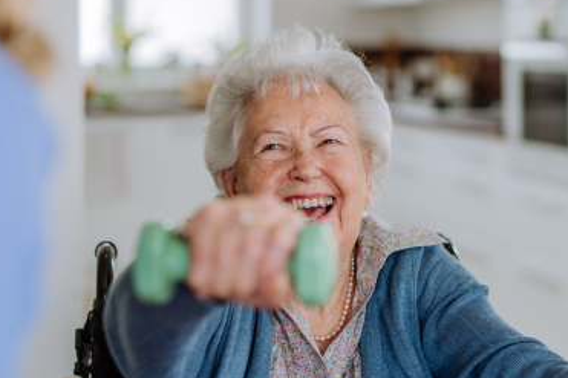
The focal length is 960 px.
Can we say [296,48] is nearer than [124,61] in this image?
Yes

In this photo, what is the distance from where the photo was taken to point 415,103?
219 inches

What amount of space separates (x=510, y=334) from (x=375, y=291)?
24 centimetres

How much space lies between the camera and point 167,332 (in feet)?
3.43

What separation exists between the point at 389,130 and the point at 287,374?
452 mm

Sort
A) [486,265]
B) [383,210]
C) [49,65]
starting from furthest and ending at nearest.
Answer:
[383,210] → [486,265] → [49,65]

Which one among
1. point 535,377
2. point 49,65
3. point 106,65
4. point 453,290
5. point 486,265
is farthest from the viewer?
point 106,65

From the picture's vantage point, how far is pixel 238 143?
1.53m

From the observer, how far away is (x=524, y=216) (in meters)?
3.82

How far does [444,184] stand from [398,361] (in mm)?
3203

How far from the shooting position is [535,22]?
3.81m

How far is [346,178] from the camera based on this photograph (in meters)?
1.45

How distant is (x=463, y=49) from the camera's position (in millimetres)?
5688

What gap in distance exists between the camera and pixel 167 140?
190 inches

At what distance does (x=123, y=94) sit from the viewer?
232 inches

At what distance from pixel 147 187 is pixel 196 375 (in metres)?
3.39

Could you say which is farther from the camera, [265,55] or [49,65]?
[265,55]

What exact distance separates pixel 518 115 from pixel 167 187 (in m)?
1.75

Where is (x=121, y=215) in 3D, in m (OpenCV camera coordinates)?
(-0.74, 0.12, 4.45)

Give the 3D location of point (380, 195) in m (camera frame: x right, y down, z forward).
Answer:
(0.17, 0.01, 1.67)

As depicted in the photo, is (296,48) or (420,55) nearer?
(296,48)

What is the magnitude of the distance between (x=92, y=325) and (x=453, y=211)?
10.7 ft

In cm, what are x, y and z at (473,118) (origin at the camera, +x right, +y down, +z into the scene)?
(92, -34, 464)
